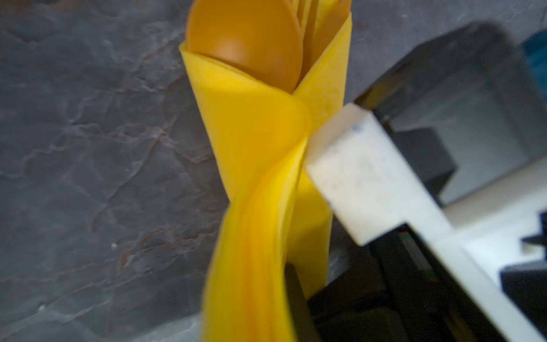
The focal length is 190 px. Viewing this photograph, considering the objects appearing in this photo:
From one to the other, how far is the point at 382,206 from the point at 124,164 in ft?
0.303

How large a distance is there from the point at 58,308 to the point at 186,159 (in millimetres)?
77

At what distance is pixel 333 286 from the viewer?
0.097m

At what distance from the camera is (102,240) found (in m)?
0.079

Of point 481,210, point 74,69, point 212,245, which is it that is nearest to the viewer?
point 481,210

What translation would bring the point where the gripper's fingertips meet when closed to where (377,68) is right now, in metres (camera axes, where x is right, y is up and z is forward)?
(0.057, 0.102, 0.012)

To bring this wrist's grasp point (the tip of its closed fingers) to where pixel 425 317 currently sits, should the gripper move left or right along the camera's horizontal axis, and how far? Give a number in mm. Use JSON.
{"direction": "right", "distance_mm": 54}

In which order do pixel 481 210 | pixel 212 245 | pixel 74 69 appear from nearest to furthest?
pixel 481 210
pixel 74 69
pixel 212 245

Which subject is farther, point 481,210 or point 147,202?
point 147,202

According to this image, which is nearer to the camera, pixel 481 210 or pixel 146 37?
pixel 481 210

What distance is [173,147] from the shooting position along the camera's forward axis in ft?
0.266

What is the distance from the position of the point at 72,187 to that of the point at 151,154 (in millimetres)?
30

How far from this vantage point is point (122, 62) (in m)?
0.070

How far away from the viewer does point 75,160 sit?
0.071m

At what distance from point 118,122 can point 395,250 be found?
13.3 centimetres

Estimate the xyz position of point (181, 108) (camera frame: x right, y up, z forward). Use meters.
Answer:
(-0.039, 0.023, 0.079)

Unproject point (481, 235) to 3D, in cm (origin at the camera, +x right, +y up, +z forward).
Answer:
(4.9, -1.5, 4.6)

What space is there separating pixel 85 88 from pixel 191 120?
1.41 inches

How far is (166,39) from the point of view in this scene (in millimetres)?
73

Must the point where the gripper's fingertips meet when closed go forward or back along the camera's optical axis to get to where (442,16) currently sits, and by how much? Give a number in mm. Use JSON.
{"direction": "forward", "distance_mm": 20}

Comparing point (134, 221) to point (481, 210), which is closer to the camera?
point (481, 210)

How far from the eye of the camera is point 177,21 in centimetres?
7.3

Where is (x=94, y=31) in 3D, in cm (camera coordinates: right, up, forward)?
(-6.3, 4.4, 6.6)

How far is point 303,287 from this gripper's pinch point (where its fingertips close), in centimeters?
1.8

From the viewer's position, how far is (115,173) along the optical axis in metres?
0.076

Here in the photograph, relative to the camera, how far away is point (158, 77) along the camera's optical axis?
7.5cm
